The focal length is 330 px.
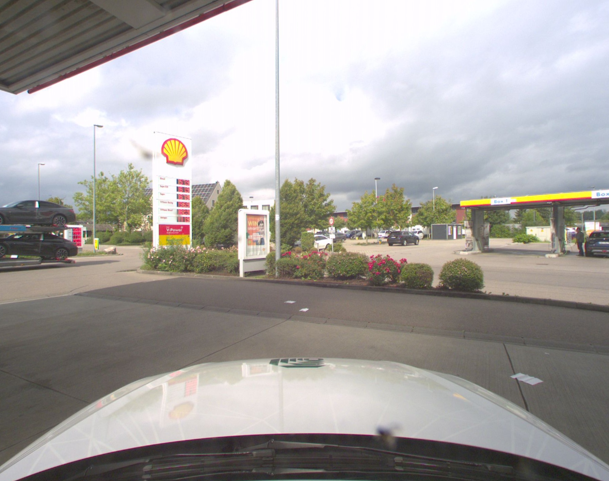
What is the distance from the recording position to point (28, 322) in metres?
6.15

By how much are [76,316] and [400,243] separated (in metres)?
32.9

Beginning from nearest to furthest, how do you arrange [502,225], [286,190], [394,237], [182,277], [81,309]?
[81,309]
[182,277]
[286,190]
[394,237]
[502,225]

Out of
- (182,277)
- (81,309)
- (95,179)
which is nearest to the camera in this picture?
(81,309)

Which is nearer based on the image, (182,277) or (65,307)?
(65,307)

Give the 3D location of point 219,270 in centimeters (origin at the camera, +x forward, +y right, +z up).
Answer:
(1383, -361, -126)

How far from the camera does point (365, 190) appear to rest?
38.6 meters

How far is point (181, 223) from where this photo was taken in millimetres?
17735

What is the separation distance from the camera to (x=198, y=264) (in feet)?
44.8

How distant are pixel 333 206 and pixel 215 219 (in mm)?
11827

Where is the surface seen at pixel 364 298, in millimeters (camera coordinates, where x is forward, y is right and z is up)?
(8158, 1430, -1381)

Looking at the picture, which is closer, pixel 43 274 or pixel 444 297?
pixel 444 297

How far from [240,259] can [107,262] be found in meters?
13.4

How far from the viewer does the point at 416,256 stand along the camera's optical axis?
875 inches

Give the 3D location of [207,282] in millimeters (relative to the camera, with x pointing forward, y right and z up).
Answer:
(11498, -3423, -1441)

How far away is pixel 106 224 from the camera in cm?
7634

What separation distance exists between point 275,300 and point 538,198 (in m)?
19.5

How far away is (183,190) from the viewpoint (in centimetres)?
1779

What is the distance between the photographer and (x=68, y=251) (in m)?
18.1

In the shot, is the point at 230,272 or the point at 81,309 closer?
the point at 81,309

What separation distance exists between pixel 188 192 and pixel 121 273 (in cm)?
532

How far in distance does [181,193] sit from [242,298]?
1132 centimetres

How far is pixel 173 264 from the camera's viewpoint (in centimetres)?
1459
